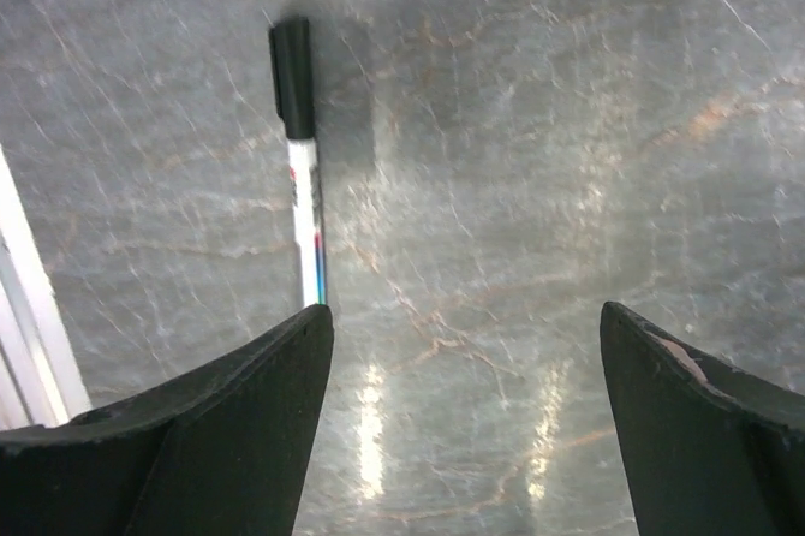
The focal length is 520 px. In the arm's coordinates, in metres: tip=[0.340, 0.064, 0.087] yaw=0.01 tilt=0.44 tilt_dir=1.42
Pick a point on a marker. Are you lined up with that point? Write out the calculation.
Marker: at (291, 31)
Where the gripper would land: (452, 216)
Offset right in the picture ≈ -0.052 m
Offset up in the picture ≈ 0.073 m
Picture right, in the arm's axes = (cos(yaw), sin(yaw)) = (cos(0.01), sin(0.01)) = (1.000, 0.010)
Picture up, in the arm's axes = (-sin(yaw), cos(yaw)) = (-0.010, 1.000)
Move = offset right × picture right + offset up × picture up = -0.052 × (1.000, 0.010) + 0.073 × (-0.010, 1.000) = (-0.053, 0.072) m
Target = tip + move = (0.340, 0.064) + (-0.053, 0.072) = (0.287, 0.136) m
Length of the move = √((-0.053)² + 0.072²) = 0.089 m
Lined up (within 0.02 m)? 0.089 ≥ 0.02, so no
